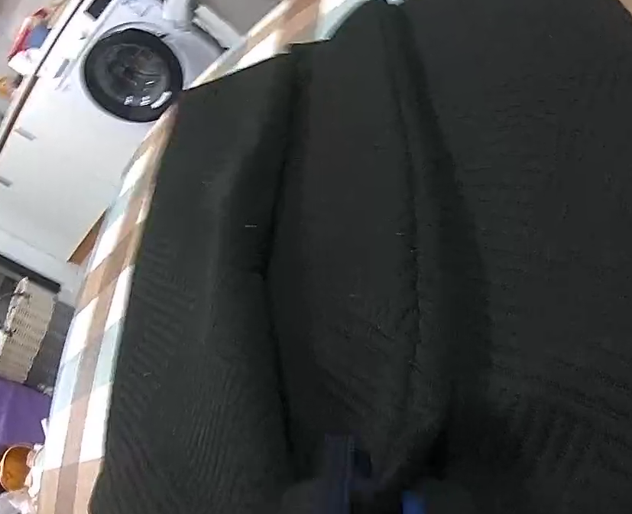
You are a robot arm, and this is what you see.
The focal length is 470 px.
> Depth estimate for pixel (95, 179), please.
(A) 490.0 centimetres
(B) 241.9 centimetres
(B) 241.9 centimetres
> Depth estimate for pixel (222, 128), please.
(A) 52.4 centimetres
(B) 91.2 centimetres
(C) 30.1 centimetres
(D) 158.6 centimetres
(C) 30.1 centimetres
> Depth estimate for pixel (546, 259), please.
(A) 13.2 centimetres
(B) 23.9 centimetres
(A) 13.2 centimetres
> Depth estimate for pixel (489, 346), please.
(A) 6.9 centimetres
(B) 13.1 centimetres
(B) 13.1 centimetres
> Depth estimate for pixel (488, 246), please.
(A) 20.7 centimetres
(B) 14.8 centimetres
(B) 14.8 centimetres
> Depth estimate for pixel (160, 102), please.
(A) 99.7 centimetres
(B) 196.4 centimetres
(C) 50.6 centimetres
(B) 196.4 centimetres
